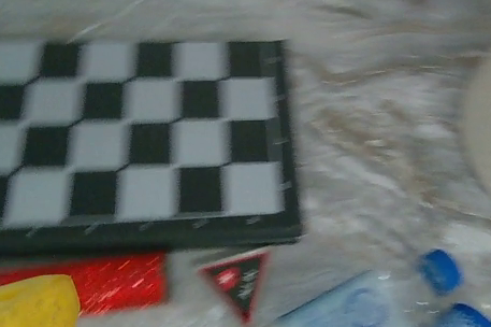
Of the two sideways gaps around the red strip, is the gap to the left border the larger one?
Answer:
No.
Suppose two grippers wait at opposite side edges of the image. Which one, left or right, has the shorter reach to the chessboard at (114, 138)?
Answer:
Left.
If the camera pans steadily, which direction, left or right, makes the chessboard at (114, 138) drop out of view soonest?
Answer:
Right.
